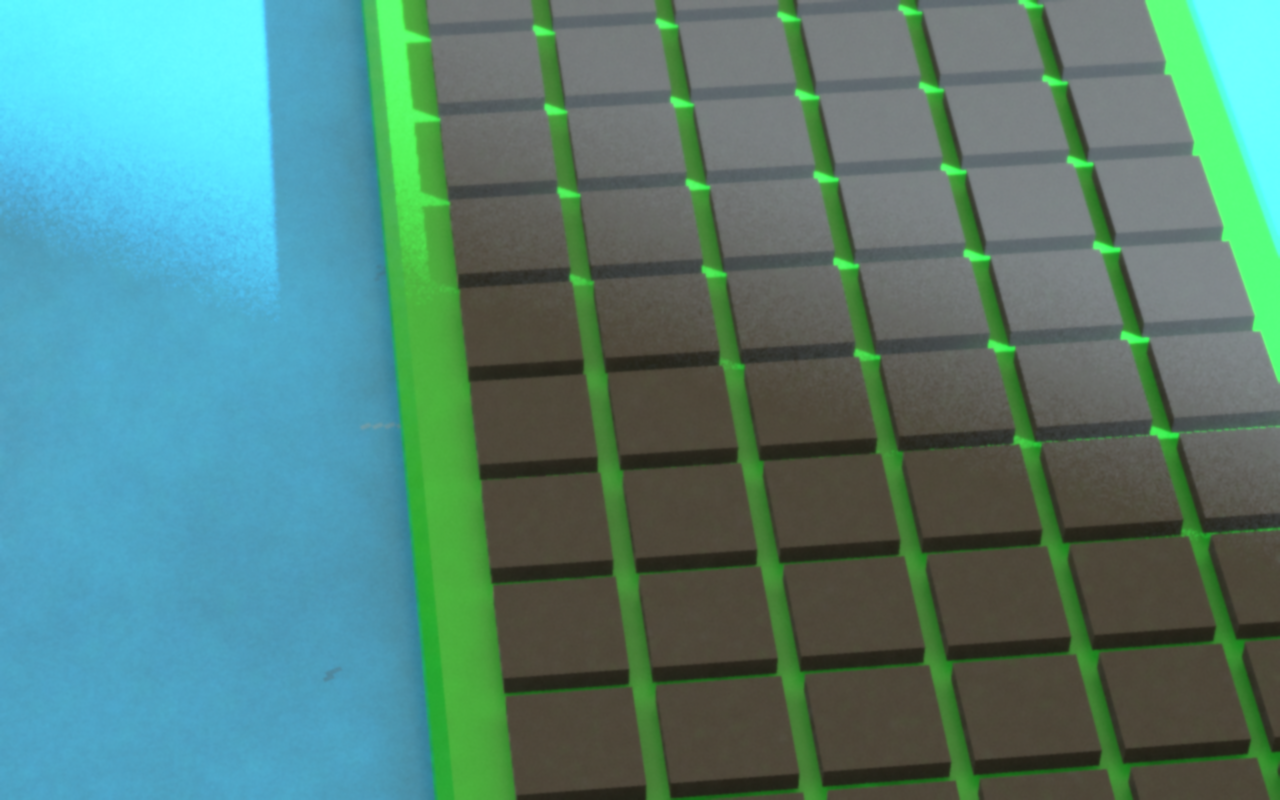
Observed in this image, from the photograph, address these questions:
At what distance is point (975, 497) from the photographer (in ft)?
1.537

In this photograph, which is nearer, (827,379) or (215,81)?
(827,379)

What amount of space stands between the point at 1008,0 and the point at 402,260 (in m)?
0.110

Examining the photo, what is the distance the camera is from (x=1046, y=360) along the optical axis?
0.488 meters

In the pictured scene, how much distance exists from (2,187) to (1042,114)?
15.8 cm

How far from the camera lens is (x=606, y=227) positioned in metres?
0.506

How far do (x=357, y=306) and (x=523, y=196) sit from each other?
3.0 cm

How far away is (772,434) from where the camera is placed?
476mm

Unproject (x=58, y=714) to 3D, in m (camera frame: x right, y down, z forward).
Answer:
(-0.076, 0.041, 0.461)

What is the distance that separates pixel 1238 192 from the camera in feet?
1.700

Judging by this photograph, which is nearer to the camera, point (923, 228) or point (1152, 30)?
point (923, 228)

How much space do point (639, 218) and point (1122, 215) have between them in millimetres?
70

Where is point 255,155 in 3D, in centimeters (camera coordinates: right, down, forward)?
(-5.9, -3.8, 54.2)

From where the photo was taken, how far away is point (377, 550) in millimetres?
483

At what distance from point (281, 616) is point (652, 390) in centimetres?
5.9

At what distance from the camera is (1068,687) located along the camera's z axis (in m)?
0.445

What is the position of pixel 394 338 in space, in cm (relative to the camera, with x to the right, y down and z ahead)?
(-3.5, -0.9, 49.8)

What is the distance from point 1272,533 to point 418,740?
11.6 centimetres

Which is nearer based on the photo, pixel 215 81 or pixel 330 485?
pixel 330 485

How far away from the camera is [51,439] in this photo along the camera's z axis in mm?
497

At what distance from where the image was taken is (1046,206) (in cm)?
51.1
